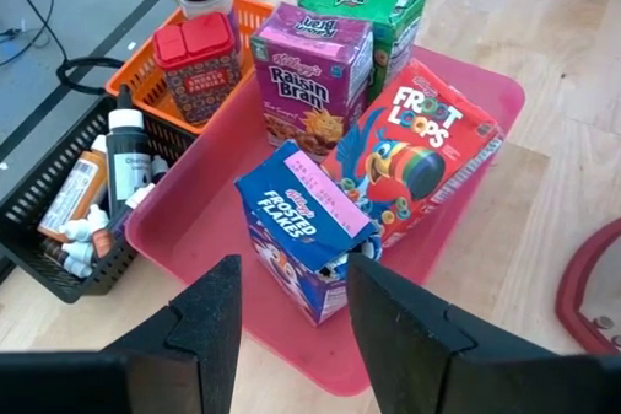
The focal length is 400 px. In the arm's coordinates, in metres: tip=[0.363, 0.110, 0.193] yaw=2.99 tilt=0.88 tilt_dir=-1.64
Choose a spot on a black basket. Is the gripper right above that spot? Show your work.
Black basket: pixel (69, 220)
Where the gripper would land: (297, 365)
Gap right in the picture ≈ -0.176 m
Gap up in the picture ≈ 0.105 m
Picture right, in the arm's axes = (cos(yaw), sin(yaw)) = (cos(2.99), sin(2.99)) = (-0.989, 0.151)
Picture up, in the arm's axes = (-sin(yaw), cos(yaw)) = (-0.151, -0.989)
Move = gap right · picture right + gap up · picture up = -0.176 · (-0.989, 0.151) + 0.105 · (-0.151, -0.989) = (0.158, -0.130) m
Goal = tip + move = (0.363, 0.110) + (0.158, -0.130) = (0.521, -0.020) m
Length of the move = √(0.158² + (-0.130)²) = 0.205 m
Lined up (within 0.02 m)? 0.205 ≥ 0.02, so no
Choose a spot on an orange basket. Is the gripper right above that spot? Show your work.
Orange basket: pixel (140, 71)
Where the gripper would land: (297, 365)
Gap right in the picture ≈ -0.133 m
Gap up in the picture ≈ 0.249 m
Picture right, in the arm's axes = (cos(yaw), sin(yaw)) = (cos(2.99), sin(2.99)) = (-0.989, 0.151)
Picture up, in the arm's axes = (-sin(yaw), cos(yaw)) = (-0.151, -0.989)
Move = gap right · picture right + gap up · picture up = -0.133 · (-0.989, 0.151) + 0.249 · (-0.151, -0.989) = (0.094, -0.266) m
Goal = tip + move = (0.363, 0.110) + (0.094, -0.266) = (0.457, -0.156) m
Length of the move = √(0.094² + (-0.266)²) = 0.282 m
Lined up (within 0.02 m)? 0.282 ≥ 0.02, so no
